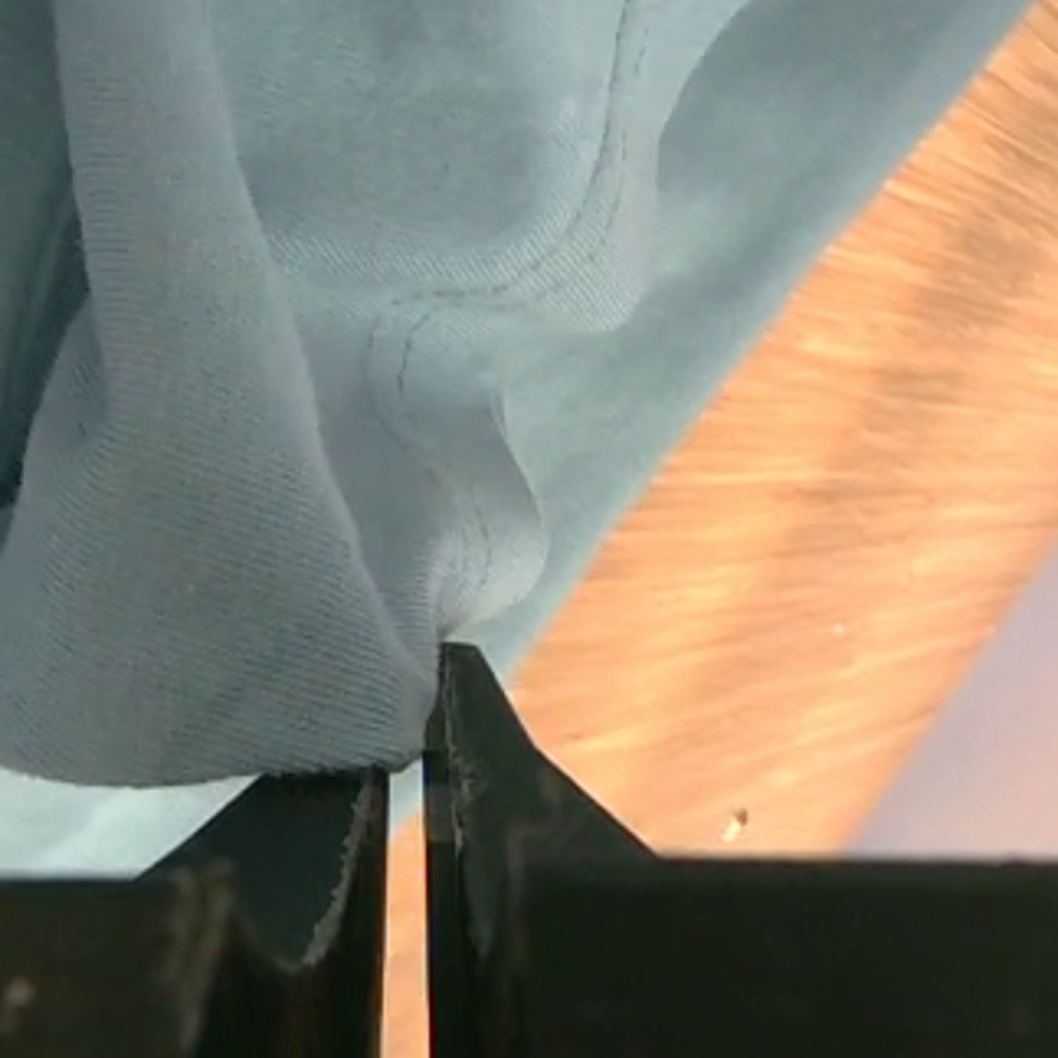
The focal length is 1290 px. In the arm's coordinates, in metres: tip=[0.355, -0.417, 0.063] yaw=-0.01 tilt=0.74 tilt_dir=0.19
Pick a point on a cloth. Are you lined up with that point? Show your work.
Cloth: pixel (83, 230)
Spot straight below the gripper: (213, 489)
Gap right in the picture ≈ -0.015 m
Gap up in the picture ≈ 0.050 m
Picture right, in the arm's axes = (cos(yaw), sin(yaw)) = (cos(-0.01), sin(-0.01)) = (1.000, -0.010)
Picture up, in the arm's axes = (-sin(yaw), cos(yaw)) = (0.010, 1.000)
Move = gap right * picture right + gap up * picture up = -0.015 * (1.000, -0.010) + 0.050 * (0.010, 1.000) = (-0.014, 0.050) m
Goal = tip + move = (0.355, -0.417) + (-0.014, 0.050) = (0.341, -0.367) m
Length of the move = sqrt((-0.014)^2 + 0.050^2) = 0.052 m
Lined up (within 0.02 m)? 0.052 >= 0.02, so no
